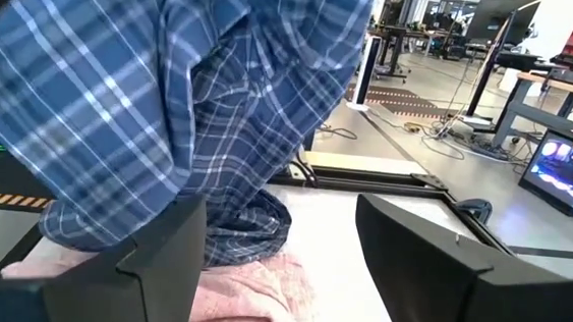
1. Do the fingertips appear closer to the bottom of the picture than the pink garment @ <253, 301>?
no
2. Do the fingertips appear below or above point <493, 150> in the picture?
below
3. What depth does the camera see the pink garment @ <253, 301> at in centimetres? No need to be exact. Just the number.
31
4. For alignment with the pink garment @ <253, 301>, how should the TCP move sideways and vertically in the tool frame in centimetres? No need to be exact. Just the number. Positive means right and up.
(-1, -17)
